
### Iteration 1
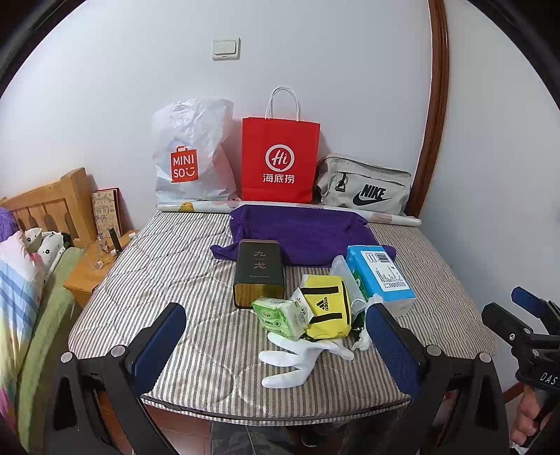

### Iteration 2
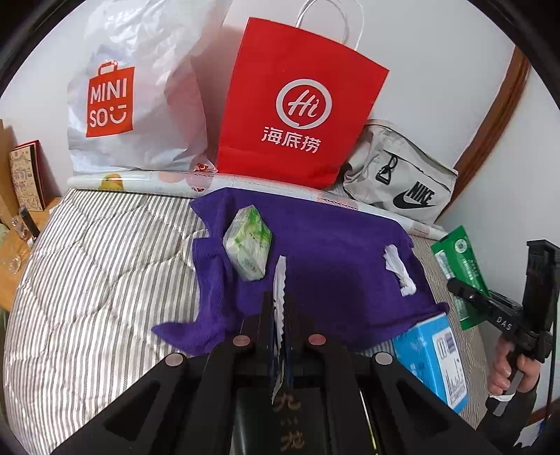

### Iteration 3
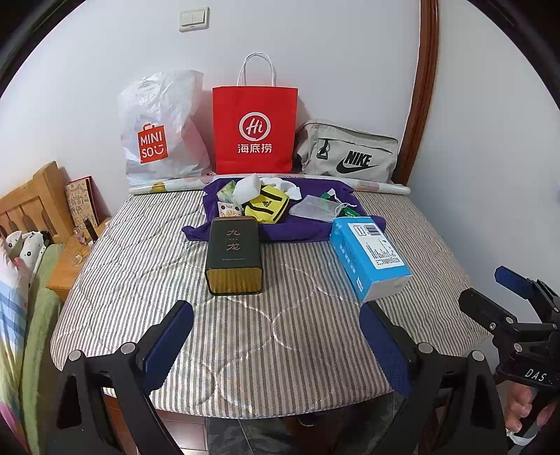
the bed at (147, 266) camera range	34.4 cm
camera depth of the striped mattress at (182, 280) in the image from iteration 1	38.9 cm
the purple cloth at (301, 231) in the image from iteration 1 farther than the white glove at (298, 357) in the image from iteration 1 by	30.5 cm
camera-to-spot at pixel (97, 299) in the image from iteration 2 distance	17.1 cm
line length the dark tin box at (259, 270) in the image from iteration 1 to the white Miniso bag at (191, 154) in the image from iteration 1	39.7 cm
